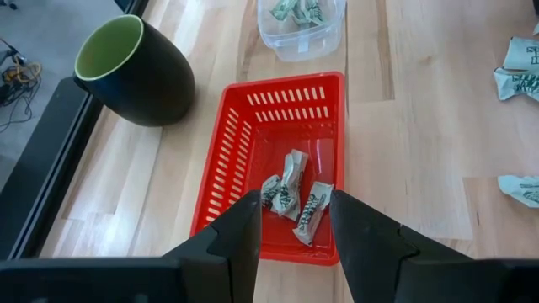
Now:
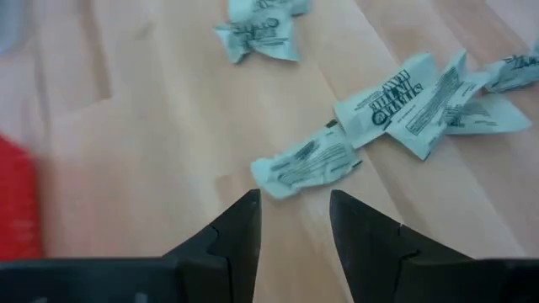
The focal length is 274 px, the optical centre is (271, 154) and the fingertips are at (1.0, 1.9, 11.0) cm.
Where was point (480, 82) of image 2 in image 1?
out of view
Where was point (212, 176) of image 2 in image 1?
[463, 175]
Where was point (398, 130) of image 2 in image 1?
out of view
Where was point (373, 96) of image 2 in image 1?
out of view
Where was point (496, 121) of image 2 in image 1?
out of view
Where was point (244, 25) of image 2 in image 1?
[526, 75]
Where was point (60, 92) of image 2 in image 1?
[357, 88]
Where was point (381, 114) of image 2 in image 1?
out of view
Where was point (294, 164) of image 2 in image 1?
out of view
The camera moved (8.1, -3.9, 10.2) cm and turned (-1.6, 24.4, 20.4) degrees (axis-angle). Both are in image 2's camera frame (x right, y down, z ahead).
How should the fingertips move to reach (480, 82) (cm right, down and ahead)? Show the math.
Same point in image 1: out of view, so can't triangulate
Estimated depth ~ 14.2 cm
Right of the camera ~ 11.0 cm
Down from the camera ~ -3.8 cm
From the fingertips = (right, down, depth) - fingertips = (11.0, -3.8, 14.2) - (1.0, 1.9, 11.0) = (10.0, -5.7, 3.2) cm
If I closed now, would that point be between the fingertips? no
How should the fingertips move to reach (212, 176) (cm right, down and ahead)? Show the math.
Same point in image 1: (463, 175)
Lens distortion: small
With the camera's turn undone = (463, 175) rotated by (1.6, -24.4, -20.4) degrees = (319, 126)
Parallax in x = 319 - 212 = 107 px
Pixels from centre = 319 - 271 = 48 px
Depth = (focal length * move right - pixels from centre * move ahead) / parallax = (274 * 8.1 - 48 * 10.2) / 107 = (2219.4 - 489.6) / 107 = 1729.8 / 107 = 16.2 cm
Right of the camera = (x - centre x) * depth / focal length = (212 - 271) * 16.2 / 274 = -3.5 cm
Down from the camera = (y - centre y) * depth / focal length = (176 - 154) * 16.2 / 274 = 1.3 cm
From the fingertips = (right, down, depth) - fingertips = (-3.5, 1.3, 16.2) - (1.0, 1.9, 11.0) = (-4.5, -0.6, 5.2) cm
If I closed now, would that point be between the fingertips? no
